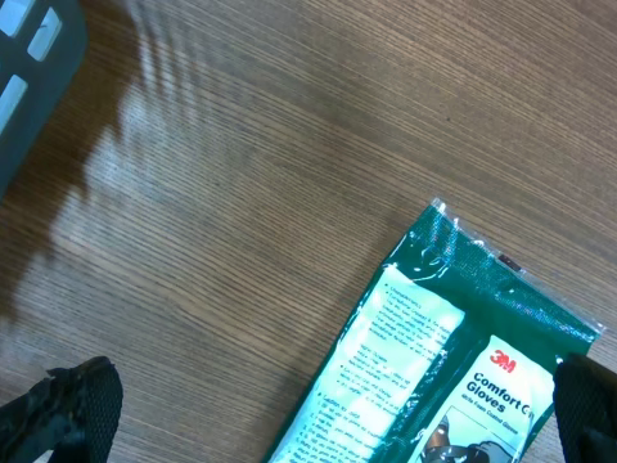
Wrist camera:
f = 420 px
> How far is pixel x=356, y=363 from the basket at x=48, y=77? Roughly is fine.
21 centimetres
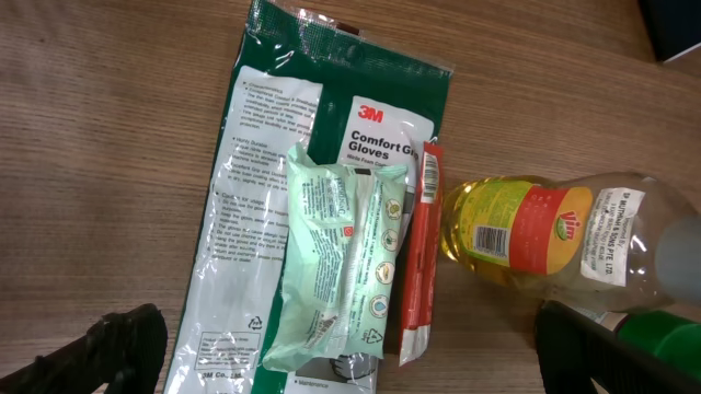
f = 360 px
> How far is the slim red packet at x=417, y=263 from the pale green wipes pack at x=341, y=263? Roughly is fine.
6 centimetres
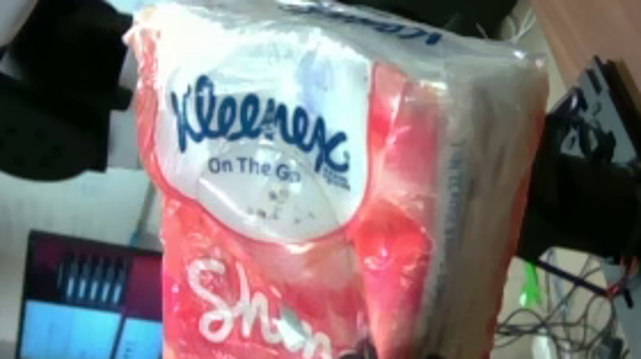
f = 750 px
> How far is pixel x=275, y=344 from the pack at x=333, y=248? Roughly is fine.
2 centimetres
